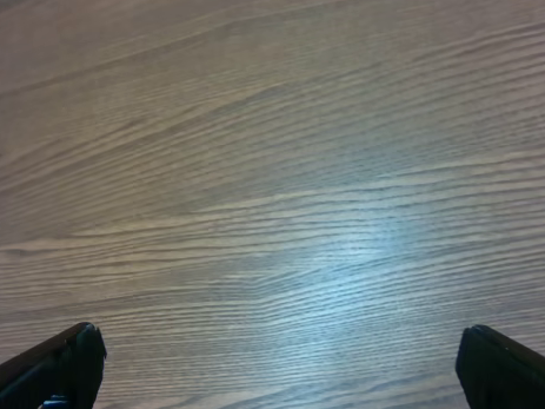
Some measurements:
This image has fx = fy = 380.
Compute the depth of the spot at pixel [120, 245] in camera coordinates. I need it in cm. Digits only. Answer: 38.1
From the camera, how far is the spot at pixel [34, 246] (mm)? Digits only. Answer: 406
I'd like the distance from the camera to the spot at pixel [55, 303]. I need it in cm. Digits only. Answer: 37.8
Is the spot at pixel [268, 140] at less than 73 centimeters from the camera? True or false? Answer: True
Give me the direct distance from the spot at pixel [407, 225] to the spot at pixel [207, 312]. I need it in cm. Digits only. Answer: 18.9
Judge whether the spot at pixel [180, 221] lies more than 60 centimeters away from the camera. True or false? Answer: False
